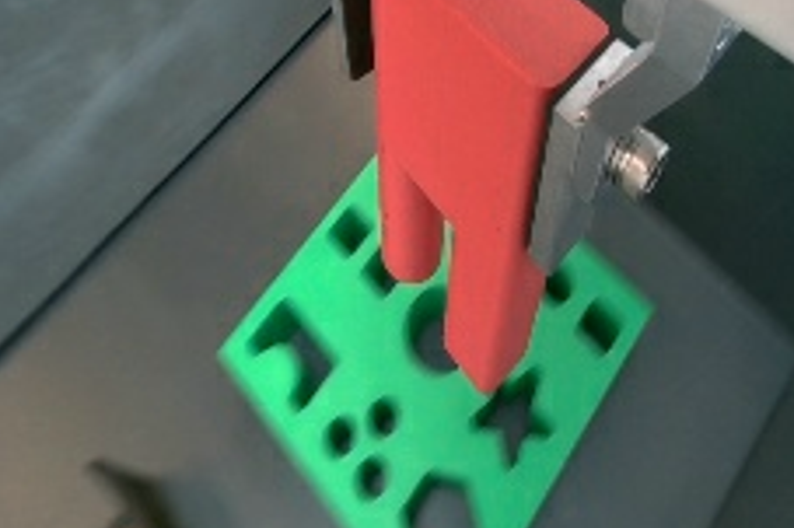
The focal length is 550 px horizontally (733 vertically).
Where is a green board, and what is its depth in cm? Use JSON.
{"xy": [435, 480], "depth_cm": 40.4}
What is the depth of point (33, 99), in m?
0.467
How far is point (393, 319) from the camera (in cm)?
41.1
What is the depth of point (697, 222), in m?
0.451
